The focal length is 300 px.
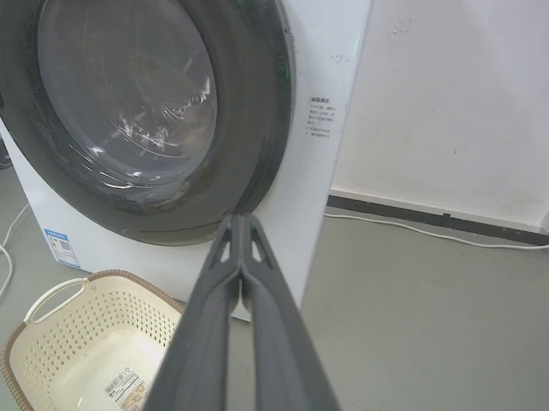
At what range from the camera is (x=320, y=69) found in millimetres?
331

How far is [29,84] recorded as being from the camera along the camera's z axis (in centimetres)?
40.7

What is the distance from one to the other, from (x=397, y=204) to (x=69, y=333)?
0.94 meters

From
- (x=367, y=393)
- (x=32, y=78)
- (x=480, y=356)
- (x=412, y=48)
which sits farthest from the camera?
(x=412, y=48)

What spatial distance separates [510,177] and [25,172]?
1211 millimetres

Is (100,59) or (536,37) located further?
(536,37)

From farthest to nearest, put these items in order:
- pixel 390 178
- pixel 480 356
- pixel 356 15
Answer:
pixel 390 178, pixel 480 356, pixel 356 15

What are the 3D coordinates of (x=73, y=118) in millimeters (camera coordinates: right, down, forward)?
(-345, -151, 460)

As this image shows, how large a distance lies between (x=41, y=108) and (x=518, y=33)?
1002 millimetres

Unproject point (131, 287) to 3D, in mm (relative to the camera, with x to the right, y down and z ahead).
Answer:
(-274, 160, 534)

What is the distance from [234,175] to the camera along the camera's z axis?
0.38 metres

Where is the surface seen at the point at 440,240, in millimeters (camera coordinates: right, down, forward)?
(498, 106, 958)

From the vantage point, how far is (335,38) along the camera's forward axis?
0.31 metres

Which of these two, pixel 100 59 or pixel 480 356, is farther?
pixel 480 356

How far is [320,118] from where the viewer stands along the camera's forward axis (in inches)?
14.15

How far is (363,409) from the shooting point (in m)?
0.54

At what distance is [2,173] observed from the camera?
106.5 centimetres

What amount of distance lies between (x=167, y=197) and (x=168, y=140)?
0.10 m

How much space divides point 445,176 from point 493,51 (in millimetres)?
329

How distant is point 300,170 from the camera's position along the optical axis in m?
0.40

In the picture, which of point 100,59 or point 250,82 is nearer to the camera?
point 250,82

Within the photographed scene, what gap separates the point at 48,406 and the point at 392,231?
944 millimetres

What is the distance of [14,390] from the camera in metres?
0.34
